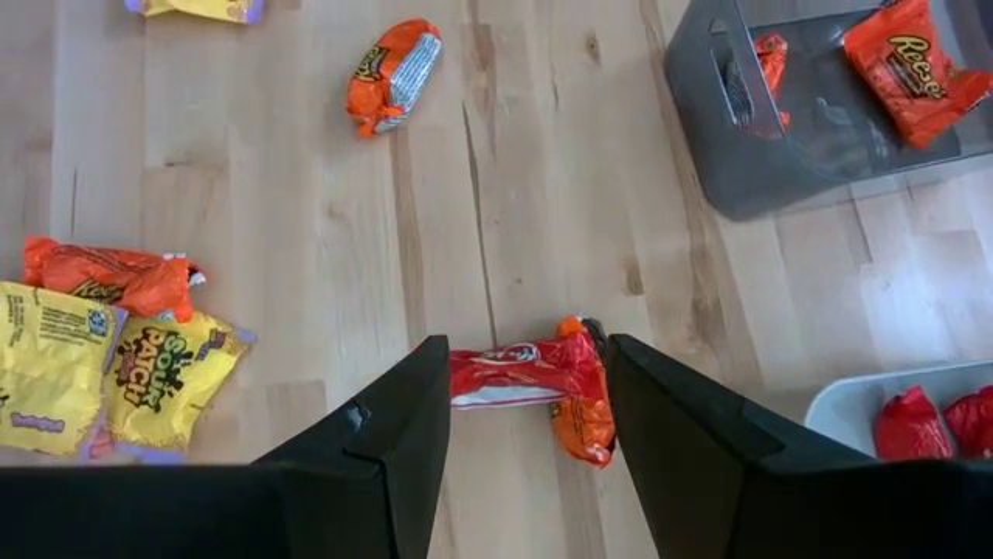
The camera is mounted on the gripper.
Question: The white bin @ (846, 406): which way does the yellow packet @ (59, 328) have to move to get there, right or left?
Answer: right

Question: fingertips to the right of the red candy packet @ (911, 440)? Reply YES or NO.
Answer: NO

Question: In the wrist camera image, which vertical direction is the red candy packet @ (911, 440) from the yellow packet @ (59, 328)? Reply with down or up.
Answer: down

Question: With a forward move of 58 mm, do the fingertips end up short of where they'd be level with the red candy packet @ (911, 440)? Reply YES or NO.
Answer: YES

